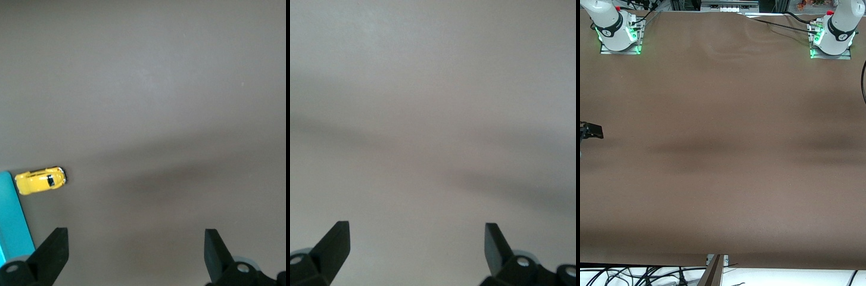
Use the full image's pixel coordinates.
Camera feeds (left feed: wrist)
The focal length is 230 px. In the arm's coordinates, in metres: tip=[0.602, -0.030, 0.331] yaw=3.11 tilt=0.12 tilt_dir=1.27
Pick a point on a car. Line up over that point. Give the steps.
Car: pixel (41, 181)
Going straight down, the gripper lands at: (152, 142)
Offset right in the picture ≈ -0.237 m
Offset up in the picture ≈ -0.074 m
Picture right, in the arm's axes = (cos(yaw), sin(yaw)) = (cos(3.11), sin(3.11)) = (-1.000, 0.032)
Picture up, in the arm's axes = (-sin(yaw), cos(yaw)) = (-0.032, -1.000)
Move = offset right × picture right + offset up × picture up = -0.237 × (-1.000, 0.032) + (-0.074) × (-0.032, -1.000) = (0.239, 0.066) m
New position = tip + move = (0.602, -0.030) + (0.239, 0.066) = (0.841, 0.036) m
Length of the move = √(0.239² + 0.066²) = 0.248 m
Lined up before the move (within 0.02 m)? 0.248 ≥ 0.02, so no
